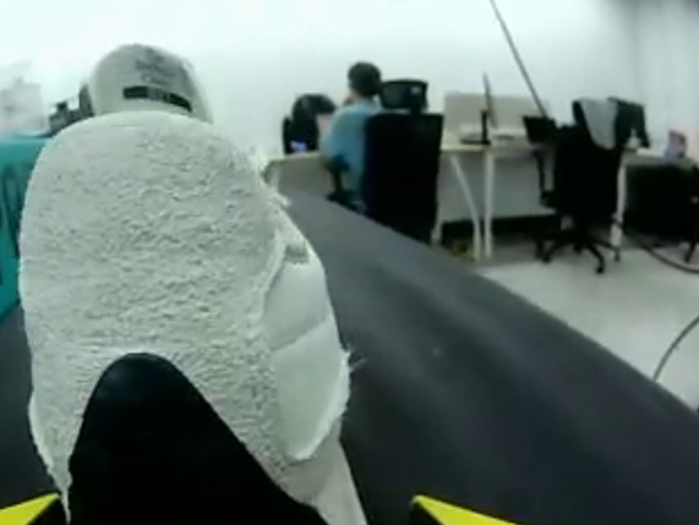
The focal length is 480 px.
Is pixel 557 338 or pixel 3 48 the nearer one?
pixel 557 338

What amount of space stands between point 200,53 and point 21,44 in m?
1.279

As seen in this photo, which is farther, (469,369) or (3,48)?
(3,48)

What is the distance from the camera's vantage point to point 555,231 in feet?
10.780

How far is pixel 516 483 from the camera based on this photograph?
0.482 ft

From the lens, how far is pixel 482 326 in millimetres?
275

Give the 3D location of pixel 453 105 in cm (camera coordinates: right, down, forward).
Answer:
(81.1, -116.9, 339.4)

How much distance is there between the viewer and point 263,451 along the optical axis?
0.268 ft

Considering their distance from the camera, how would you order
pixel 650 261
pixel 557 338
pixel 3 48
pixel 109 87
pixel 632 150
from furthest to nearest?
pixel 632 150 > pixel 650 261 > pixel 3 48 > pixel 557 338 > pixel 109 87

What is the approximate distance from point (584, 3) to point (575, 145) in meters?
2.111

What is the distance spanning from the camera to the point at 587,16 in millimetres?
3624

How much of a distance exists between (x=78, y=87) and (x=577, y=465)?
3.375 metres

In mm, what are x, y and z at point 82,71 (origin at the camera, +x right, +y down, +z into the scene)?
(-1689, -1351, 2660)

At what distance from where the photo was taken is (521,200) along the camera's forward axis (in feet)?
12.230

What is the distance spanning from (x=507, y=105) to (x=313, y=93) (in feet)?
5.097

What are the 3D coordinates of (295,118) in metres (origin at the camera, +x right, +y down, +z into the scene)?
(-0.331, -0.966, 3.098)

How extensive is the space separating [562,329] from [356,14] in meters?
3.377

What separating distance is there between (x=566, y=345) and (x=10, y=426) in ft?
0.963

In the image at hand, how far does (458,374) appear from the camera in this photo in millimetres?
222

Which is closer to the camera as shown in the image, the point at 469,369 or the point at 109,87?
the point at 109,87

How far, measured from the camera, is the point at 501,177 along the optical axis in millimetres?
3620

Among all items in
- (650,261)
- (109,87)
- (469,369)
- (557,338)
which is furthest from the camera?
(650,261)

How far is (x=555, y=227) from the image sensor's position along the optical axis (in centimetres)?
339.2
